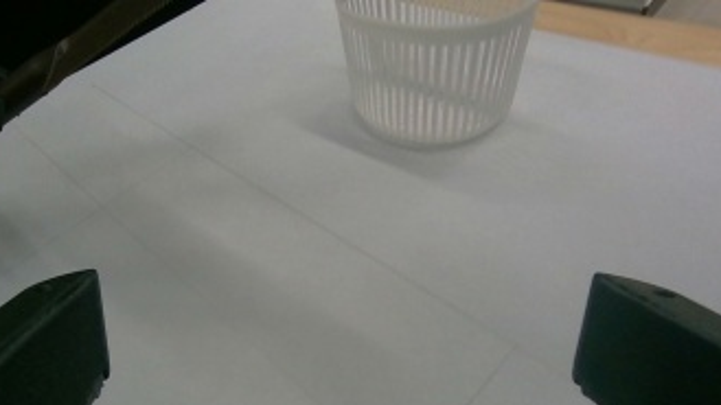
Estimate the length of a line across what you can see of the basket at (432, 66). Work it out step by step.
Actual size ≈ 11.7 cm
Edge pixels: (349, 73), (518, 73)
Size in the image = 518 − 349 = 169 px
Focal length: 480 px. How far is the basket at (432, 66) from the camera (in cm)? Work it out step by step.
Depth = focal length × actual size ÷ size in the image = 480 × 11.7 ÷ 169 = 33.2 cm
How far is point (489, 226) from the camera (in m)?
0.303
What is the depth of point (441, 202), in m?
0.323
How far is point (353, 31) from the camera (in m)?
0.329
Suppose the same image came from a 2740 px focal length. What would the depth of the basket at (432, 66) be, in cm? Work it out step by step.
Depth = focal length × actual size ÷ size in the image = 2740 × 11.7 ÷ 169 = 189.7 cm
